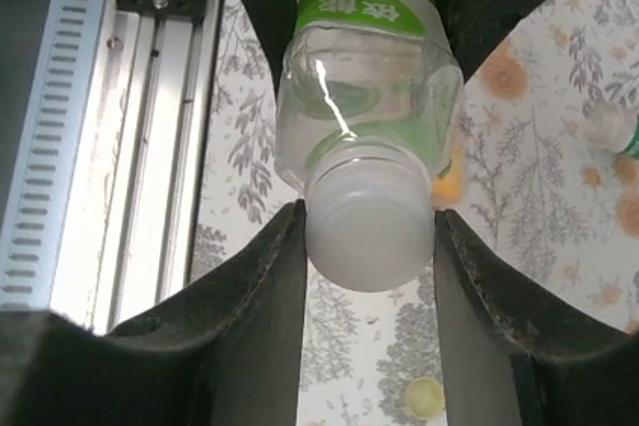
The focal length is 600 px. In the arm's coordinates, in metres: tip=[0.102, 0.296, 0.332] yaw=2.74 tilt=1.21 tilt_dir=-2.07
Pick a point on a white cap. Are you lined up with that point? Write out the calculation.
White cap: at (368, 191)
Spot straight below the gripper: (373, 219)
Offset right in the picture ≈ -0.003 m
Offset up in the picture ≈ 0.006 m
Picture right, in the arm's axes = (cos(yaw), sin(yaw)) = (cos(2.74), sin(2.74)) = (-0.920, 0.391)
Picture up, in the arm's axes = (-sin(yaw), cos(yaw)) = (-0.391, -0.920)
Move = offset right * picture right + offset up * picture up = -0.003 * (-0.920, 0.391) + 0.006 * (-0.391, -0.920) = (0.000, -0.007) m
Target = tip + move = (0.102, 0.296) + (0.000, -0.007) = (0.102, 0.289) m
Length of the move = sqrt(0.000^2 + (-0.007)^2) = 0.007 m
Lined up (within 0.02 m)? 0.007 < 0.02, so yes
